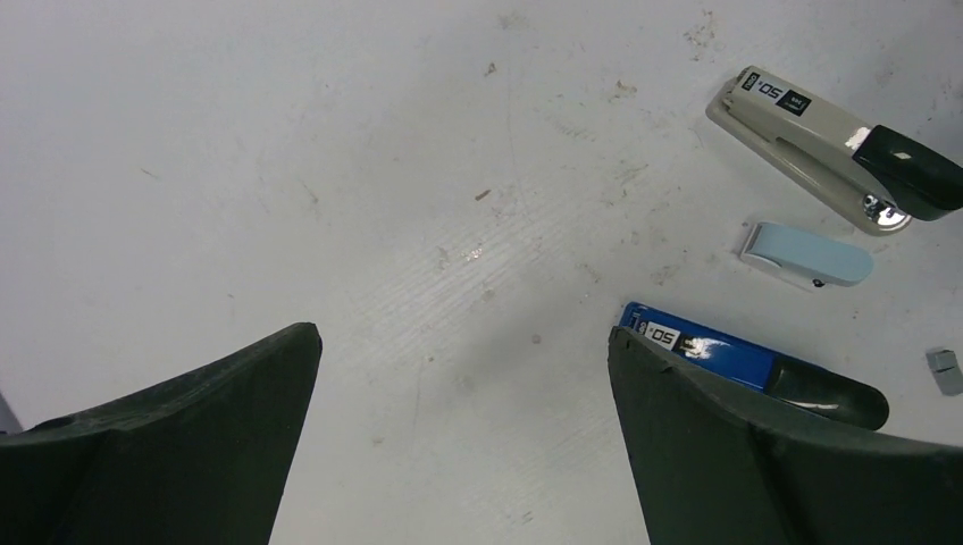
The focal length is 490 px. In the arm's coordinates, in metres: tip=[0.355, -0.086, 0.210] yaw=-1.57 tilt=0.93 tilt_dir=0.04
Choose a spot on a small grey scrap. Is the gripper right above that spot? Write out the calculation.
Small grey scrap: pixel (940, 358)
Where the gripper would land: (488, 315)
Offset right in the image ≈ 0.304 m
Offset up in the image ≈ -0.026 m
Image right, in the arm's axes = (cos(yaw), sin(yaw)) = (cos(-1.57), sin(-1.57)) = (0.001, -1.000)
Image up, in the arm's axes = (-sin(yaw), cos(yaw)) = (1.000, 0.001)
Move = offset right * image right + offset up * image up = 0.304 * (0.001, -1.000) + (-0.026) * (1.000, 0.001) = (-0.026, -0.304) m
Goal = tip + move = (0.355, -0.086) + (-0.026, -0.304) = (0.329, -0.390) m
Distance to move = sqrt((-0.026)^2 + (-0.304)^2) = 0.305 m
Lined up (within 0.02 m)? 0.305 >= 0.02, so no
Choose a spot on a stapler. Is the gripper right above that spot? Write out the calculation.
Stapler: pixel (880, 178)
Where the gripper would land: (488, 315)
Offset right in the image ≈ 0.236 m
Offset up in the image ≈ 0.085 m
Image right, in the arm's axes = (cos(yaw), sin(yaw)) = (cos(-1.57), sin(-1.57)) = (0.001, -1.000)
Image up, in the arm's axes = (-sin(yaw), cos(yaw)) = (1.000, 0.001)
Move = offset right * image right + offset up * image up = 0.236 * (0.001, -1.000) + 0.085 * (1.000, 0.001) = (0.085, -0.236) m
Goal = tip + move = (0.355, -0.086) + (0.085, -0.236) = (0.440, -0.322) m
Distance to move = sqrt(0.085^2 + (-0.236)^2) = 0.251 m
Lined up (within 0.02 m)? 0.251 >= 0.02, so no
